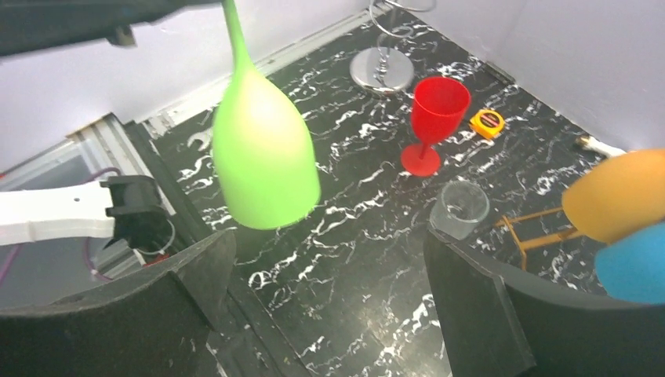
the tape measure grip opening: 2.3 in.
